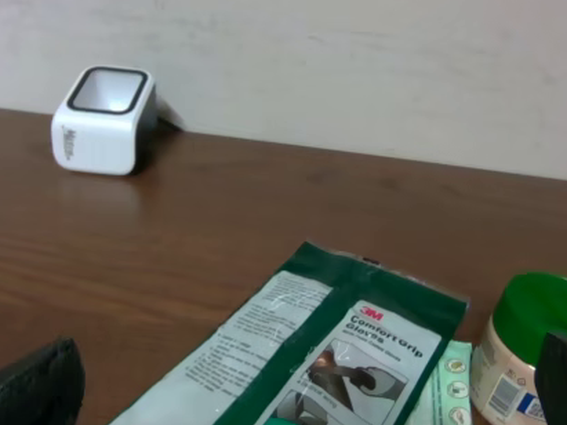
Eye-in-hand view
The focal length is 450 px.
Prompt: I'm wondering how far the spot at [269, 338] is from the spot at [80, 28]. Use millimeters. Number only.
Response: 494

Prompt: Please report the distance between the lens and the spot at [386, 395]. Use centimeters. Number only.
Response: 24.9

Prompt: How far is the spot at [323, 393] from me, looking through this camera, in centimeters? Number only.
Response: 24.7

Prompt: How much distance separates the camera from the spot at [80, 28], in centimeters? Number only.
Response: 57.6

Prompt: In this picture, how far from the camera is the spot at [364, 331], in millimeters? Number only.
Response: 285

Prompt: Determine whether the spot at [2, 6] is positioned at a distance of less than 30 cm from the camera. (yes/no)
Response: no

